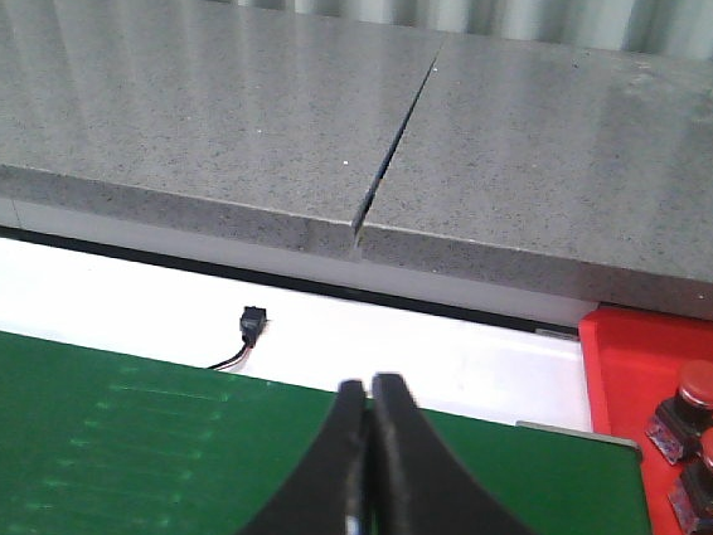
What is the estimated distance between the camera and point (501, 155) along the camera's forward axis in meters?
0.66

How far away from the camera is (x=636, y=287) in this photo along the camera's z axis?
0.51 metres

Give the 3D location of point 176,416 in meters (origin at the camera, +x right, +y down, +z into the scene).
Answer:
(-0.114, 0.094, 0.399)

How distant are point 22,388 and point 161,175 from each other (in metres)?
0.25

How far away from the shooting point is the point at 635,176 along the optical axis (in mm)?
631

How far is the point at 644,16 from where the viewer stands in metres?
0.96

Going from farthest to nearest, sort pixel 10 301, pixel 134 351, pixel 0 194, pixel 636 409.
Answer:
pixel 0 194, pixel 10 301, pixel 134 351, pixel 636 409

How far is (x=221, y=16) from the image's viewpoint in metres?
1.01

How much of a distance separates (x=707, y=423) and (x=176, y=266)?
0.49 m

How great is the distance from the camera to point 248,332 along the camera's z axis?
552 millimetres

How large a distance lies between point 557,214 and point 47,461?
0.44m

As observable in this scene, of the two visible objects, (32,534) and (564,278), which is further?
(564,278)

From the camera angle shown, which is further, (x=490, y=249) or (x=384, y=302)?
(x=384, y=302)

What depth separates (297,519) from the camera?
71mm

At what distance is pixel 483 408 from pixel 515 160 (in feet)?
0.91

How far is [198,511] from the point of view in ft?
1.14

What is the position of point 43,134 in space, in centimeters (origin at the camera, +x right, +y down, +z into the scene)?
(-32.4, -13.8, 65.0)

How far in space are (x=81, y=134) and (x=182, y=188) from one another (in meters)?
0.16

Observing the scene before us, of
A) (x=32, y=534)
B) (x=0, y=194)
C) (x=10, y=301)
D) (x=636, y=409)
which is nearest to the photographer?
(x=32, y=534)

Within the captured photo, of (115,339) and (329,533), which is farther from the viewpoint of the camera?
(115,339)

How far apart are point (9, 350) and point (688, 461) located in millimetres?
489

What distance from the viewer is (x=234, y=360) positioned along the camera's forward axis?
53.0cm

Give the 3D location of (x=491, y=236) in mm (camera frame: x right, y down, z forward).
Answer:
(116, -27, 531)
